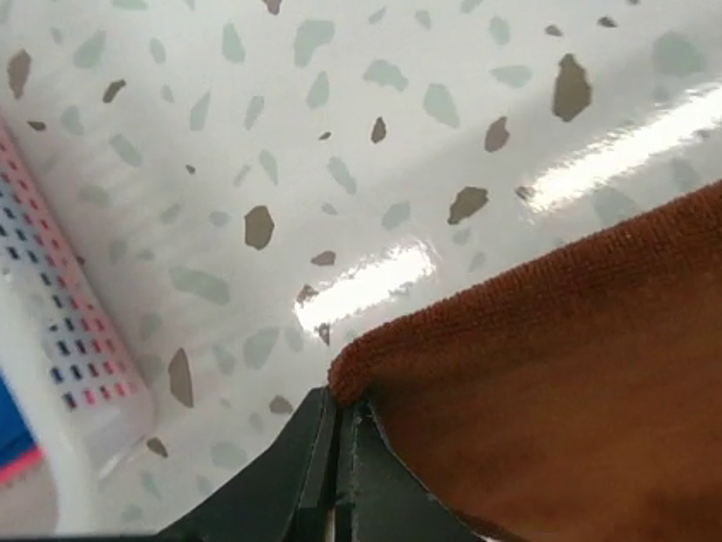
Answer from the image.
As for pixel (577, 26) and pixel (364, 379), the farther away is pixel (577, 26).
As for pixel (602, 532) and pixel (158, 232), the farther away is pixel (158, 232).
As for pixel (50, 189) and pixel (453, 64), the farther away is pixel (50, 189).
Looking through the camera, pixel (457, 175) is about 27.0 centimetres away.
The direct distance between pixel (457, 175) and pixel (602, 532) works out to 14.3 centimetres.
